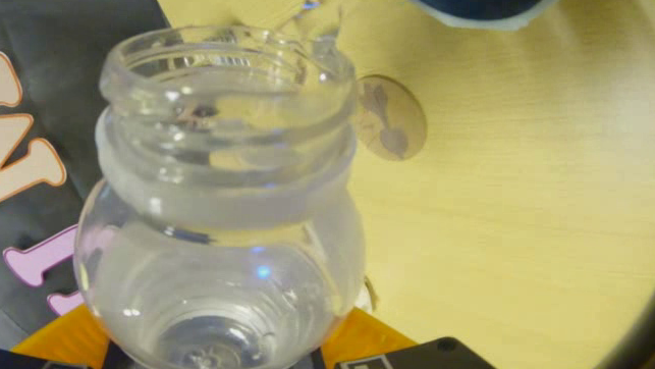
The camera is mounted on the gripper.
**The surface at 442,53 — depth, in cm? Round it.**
approx. 22 cm

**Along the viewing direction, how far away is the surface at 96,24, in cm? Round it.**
approx. 49 cm

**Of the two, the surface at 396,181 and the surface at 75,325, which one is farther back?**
the surface at 396,181

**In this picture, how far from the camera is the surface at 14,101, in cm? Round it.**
approx. 43 cm

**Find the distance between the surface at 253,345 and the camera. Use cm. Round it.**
approx. 8 cm

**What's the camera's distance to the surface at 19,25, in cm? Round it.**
approx. 39 cm

